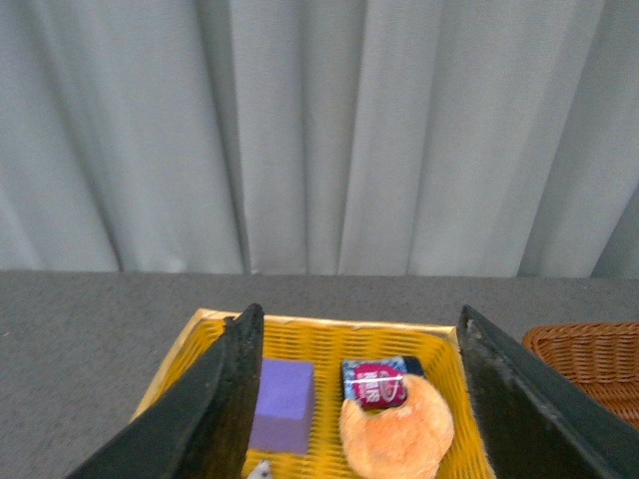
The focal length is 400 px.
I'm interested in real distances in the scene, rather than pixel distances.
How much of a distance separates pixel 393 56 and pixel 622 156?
31.2 cm

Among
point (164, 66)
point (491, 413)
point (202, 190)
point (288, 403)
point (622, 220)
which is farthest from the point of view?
point (622, 220)

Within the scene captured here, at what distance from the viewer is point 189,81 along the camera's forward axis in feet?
1.36

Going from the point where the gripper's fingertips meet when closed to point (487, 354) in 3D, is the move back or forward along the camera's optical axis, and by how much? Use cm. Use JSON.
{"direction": "back", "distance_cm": 1.9}

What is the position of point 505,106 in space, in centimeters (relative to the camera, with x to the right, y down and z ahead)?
(20.3, -15.1, 42.9)

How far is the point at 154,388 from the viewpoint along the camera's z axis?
13.58 inches

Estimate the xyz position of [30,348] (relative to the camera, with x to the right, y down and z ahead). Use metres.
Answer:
(-0.334, 0.119, 0.457)

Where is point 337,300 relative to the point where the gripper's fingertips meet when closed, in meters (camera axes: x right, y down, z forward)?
(0.015, 0.054, 0.425)

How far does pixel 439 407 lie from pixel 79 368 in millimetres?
380

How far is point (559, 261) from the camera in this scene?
573mm

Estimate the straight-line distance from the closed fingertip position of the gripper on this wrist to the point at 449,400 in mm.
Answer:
303

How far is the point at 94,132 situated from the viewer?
18.76 inches

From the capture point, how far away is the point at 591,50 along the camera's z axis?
0.43m

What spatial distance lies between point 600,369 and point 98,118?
2.044 ft

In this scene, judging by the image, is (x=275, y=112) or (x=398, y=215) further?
(x=398, y=215)

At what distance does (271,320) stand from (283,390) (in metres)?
0.09

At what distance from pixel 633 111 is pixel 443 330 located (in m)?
0.33

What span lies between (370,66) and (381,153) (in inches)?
3.69

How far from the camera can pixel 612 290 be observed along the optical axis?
0.55 metres

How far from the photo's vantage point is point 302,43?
1.303 feet

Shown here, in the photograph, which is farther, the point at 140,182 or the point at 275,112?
the point at 140,182

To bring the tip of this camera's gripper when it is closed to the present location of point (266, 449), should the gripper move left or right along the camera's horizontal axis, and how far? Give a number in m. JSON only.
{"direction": "left", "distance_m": 0.058}

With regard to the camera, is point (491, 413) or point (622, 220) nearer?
point (491, 413)

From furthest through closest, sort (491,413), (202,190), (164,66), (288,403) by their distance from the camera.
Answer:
(202,190), (164,66), (288,403), (491,413)

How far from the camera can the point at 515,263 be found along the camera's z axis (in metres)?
0.56

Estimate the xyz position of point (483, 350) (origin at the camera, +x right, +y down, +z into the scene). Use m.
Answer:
(0.035, 0.023, 0.085)

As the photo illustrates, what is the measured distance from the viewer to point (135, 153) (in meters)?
0.48
